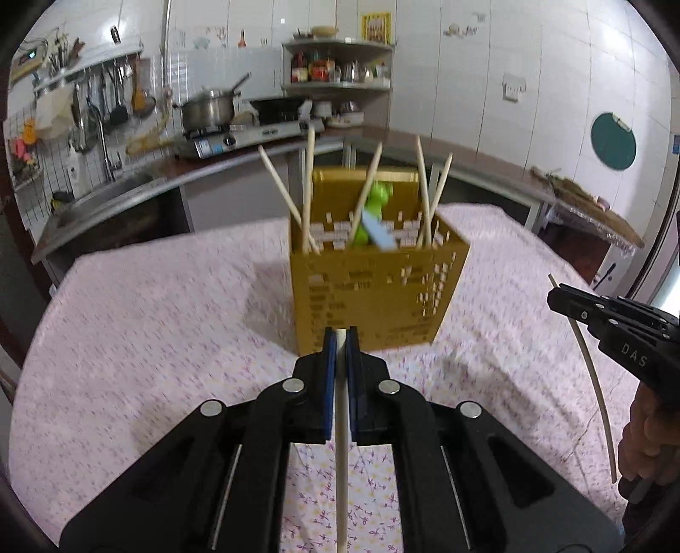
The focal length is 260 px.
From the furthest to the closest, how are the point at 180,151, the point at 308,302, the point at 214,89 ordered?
the point at 180,151, the point at 214,89, the point at 308,302

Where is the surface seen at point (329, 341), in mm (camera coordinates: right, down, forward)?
(-5, 29, 108)

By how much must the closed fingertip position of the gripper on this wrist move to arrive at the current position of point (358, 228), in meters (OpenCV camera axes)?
(0.017, -0.075, 0.108)

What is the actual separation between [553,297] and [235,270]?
37.4 centimetres

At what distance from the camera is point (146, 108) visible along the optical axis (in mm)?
814

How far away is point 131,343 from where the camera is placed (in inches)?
9.24

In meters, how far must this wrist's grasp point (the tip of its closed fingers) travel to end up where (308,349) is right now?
0.128

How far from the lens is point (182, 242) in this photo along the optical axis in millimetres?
408

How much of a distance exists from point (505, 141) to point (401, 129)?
73.2cm

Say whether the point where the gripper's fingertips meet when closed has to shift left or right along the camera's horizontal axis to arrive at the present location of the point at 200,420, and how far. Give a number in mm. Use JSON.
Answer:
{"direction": "left", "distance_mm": 40}

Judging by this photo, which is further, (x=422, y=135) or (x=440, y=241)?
(x=422, y=135)

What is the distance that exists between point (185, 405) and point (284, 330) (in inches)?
5.40

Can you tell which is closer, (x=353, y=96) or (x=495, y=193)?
(x=495, y=193)

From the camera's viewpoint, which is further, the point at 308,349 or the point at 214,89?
the point at 214,89

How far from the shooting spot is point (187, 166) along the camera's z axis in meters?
0.823

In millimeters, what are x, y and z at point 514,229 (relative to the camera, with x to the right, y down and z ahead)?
(408, -100, 513)

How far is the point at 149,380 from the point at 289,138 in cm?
118.4

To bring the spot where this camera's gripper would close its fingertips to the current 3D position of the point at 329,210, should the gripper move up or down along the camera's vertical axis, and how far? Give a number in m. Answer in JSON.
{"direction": "up", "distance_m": 0.093}

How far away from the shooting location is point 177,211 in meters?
0.831

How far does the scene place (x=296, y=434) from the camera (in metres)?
0.068

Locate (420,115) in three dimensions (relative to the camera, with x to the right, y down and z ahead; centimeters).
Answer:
(53.8, -105.1, 147.1)

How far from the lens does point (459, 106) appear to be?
1276 mm

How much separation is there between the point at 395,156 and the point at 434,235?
107.3cm

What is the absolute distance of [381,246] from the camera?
7.72 inches

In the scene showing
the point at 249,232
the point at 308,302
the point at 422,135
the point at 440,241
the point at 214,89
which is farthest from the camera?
the point at 422,135

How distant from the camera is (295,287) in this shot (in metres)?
0.199

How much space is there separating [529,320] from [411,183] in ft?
0.856
